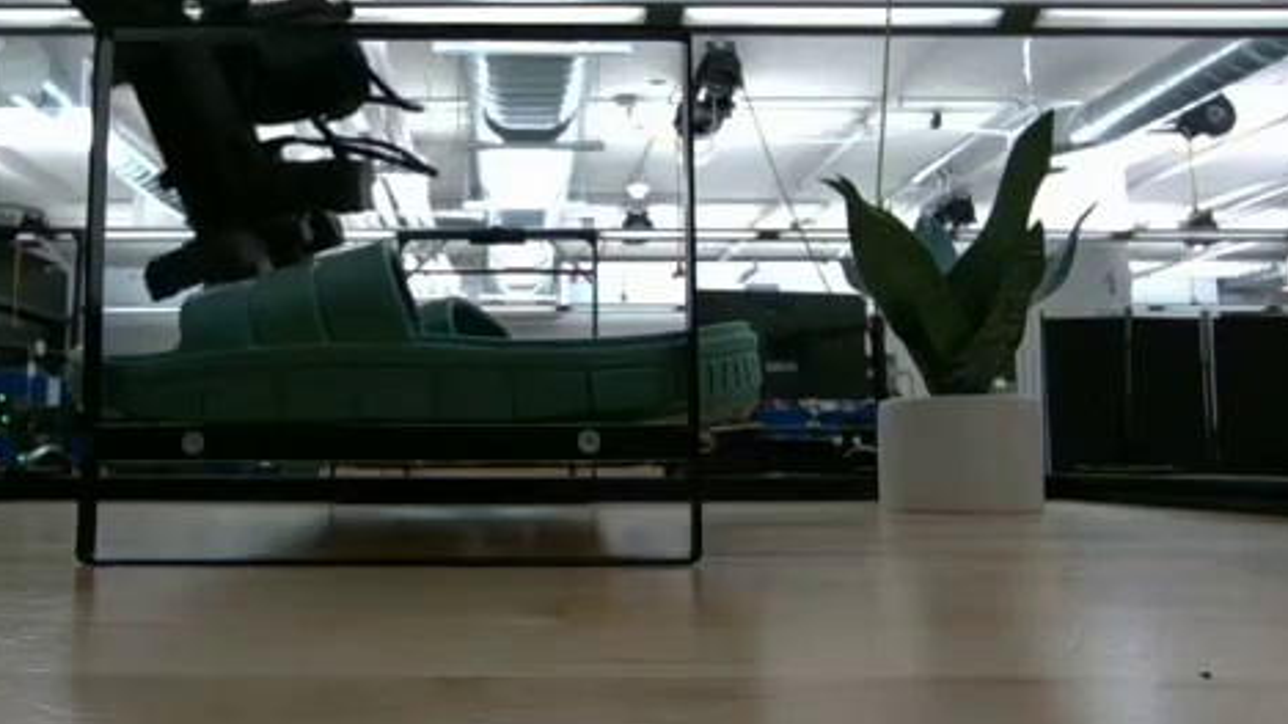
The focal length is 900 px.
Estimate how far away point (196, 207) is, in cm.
51.9
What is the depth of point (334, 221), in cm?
60.3
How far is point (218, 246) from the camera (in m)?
0.452
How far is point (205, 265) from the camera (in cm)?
45.5
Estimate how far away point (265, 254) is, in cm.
47.2
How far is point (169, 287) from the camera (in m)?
0.459
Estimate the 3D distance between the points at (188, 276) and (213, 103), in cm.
11.5
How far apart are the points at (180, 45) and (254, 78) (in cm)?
4.6
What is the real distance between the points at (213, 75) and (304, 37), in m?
0.061
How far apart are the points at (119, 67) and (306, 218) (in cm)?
14.5
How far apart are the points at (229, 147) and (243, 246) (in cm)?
8.8
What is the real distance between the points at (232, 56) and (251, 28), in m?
0.029
